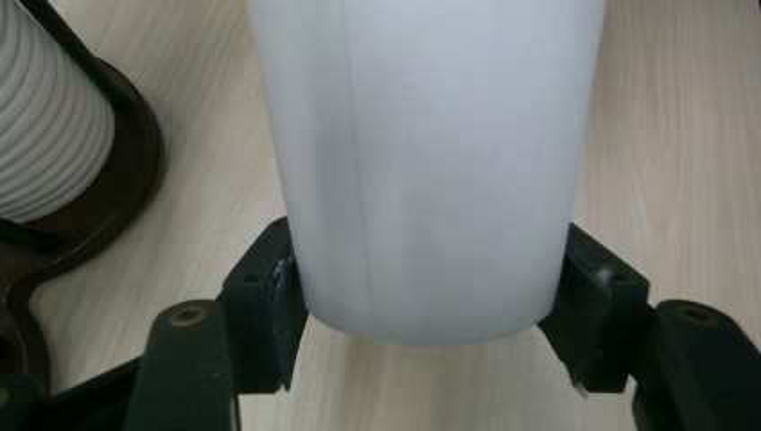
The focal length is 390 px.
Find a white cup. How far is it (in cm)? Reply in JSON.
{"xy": [429, 92], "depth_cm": 5.0}
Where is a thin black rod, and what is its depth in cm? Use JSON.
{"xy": [117, 94], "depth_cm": 16.0}
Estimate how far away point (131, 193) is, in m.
0.156
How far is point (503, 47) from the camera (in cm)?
4.8
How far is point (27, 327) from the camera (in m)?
0.140
